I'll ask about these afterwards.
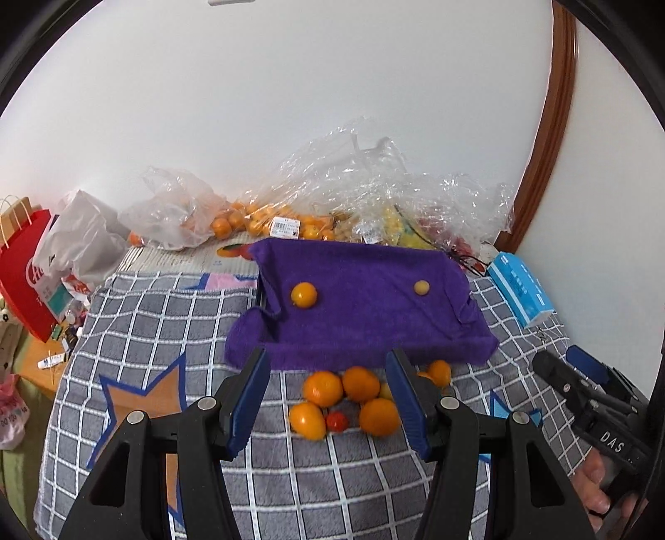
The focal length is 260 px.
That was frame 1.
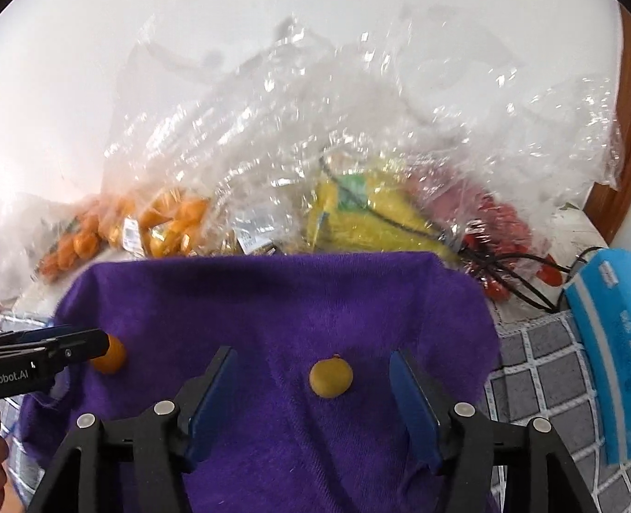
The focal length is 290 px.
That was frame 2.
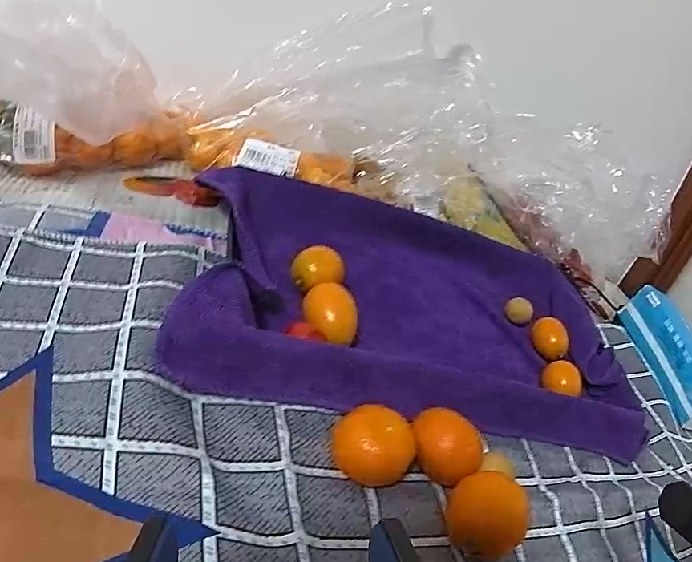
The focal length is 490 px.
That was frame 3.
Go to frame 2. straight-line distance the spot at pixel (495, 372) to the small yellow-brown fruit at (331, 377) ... 0.113 m
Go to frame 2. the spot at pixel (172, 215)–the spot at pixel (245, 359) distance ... 0.173 m
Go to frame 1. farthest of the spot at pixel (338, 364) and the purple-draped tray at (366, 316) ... The purple-draped tray at (366, 316)
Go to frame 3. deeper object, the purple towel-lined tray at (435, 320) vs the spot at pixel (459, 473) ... The purple towel-lined tray at (435, 320)
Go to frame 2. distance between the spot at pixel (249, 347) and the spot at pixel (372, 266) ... 0.102 m
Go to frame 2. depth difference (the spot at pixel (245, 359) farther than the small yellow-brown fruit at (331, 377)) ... 0.032 m
